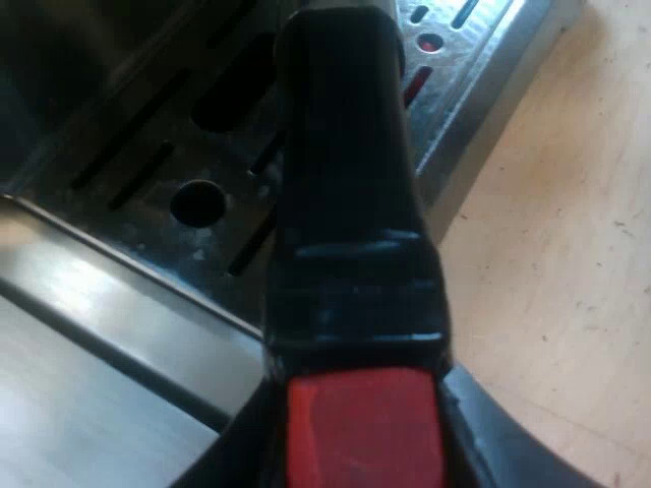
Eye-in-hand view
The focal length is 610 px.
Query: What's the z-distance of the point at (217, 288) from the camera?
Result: The depth is 0.19 metres.
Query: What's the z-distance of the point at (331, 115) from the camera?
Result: The depth is 0.10 metres.
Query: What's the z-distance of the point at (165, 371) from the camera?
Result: The depth is 0.19 metres.
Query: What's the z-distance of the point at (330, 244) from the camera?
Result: The depth is 0.09 metres.
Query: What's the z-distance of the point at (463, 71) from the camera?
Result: The depth is 0.24 metres.
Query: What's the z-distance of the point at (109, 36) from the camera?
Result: The depth is 0.22 metres.
